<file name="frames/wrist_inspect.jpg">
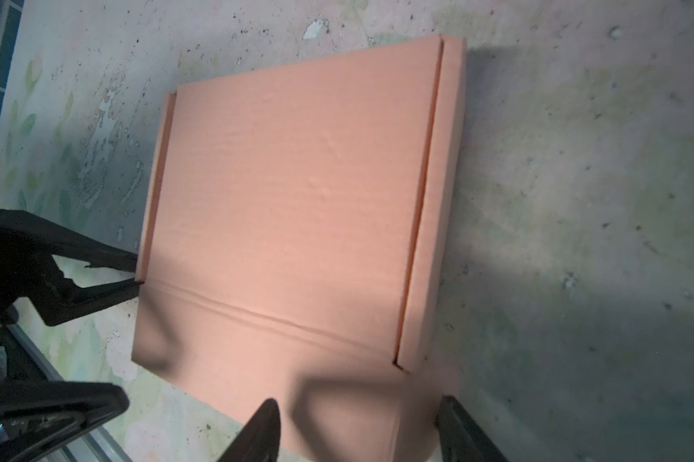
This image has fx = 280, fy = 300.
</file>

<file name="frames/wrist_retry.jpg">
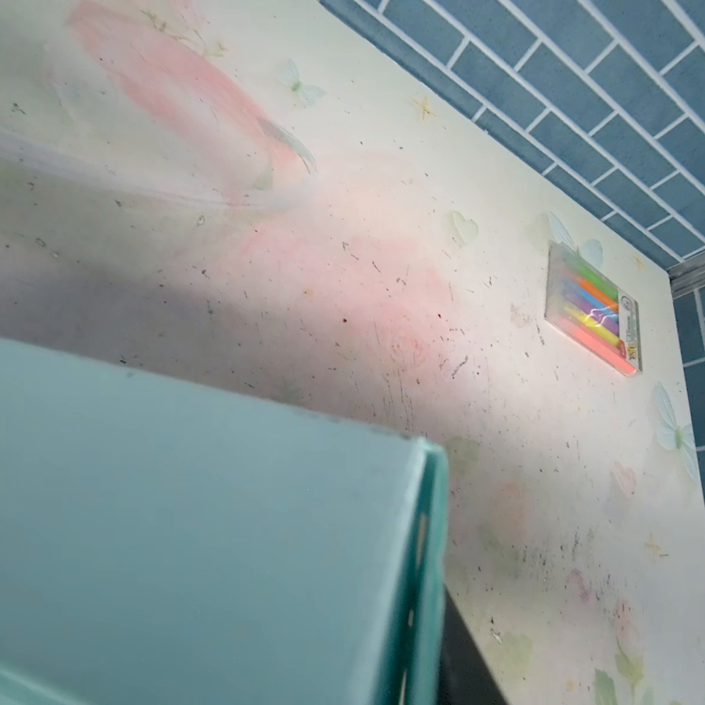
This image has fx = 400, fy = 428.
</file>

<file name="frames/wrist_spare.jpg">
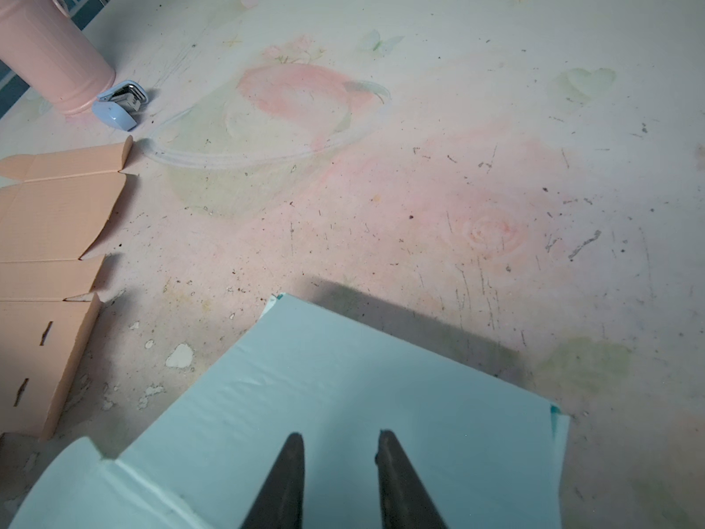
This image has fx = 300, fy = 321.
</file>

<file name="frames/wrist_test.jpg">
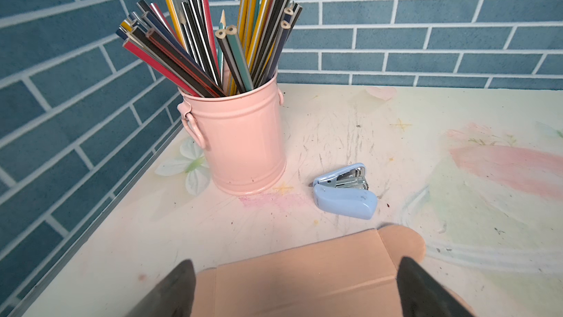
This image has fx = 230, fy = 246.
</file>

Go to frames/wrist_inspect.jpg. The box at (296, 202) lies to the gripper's left.
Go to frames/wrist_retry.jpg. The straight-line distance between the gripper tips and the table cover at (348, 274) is 0.26 metres.
